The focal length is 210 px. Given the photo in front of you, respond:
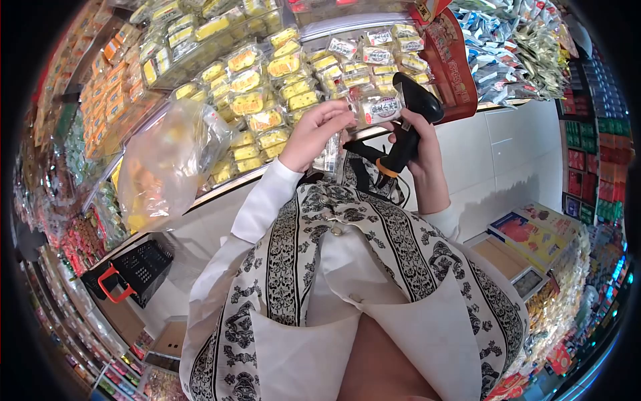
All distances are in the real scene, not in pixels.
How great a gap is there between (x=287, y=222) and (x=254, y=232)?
8.0 centimetres

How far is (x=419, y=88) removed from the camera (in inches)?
9.21

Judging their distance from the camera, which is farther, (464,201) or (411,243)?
(464,201)

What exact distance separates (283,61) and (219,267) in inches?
13.89

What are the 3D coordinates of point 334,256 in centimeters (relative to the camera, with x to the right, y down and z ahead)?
(0.8, 4.7, 20.4)

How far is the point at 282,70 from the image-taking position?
29.4 centimetres

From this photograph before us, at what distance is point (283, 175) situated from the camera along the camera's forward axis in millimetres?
276

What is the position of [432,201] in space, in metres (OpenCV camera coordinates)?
(0.171, -0.012, 0.299)

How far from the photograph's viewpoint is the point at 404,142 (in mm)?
282

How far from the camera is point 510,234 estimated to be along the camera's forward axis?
3.715 ft

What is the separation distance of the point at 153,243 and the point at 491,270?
2292 mm

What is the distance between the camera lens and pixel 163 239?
1.493 m

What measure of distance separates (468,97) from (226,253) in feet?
1.790

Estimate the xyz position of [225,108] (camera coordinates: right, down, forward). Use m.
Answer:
(-0.204, -0.204, 0.342)

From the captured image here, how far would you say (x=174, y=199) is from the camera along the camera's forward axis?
0.800ft

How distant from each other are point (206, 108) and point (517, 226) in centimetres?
202.7

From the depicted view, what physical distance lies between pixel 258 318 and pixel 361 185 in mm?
279

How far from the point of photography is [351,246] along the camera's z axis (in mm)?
209

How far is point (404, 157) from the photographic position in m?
0.296
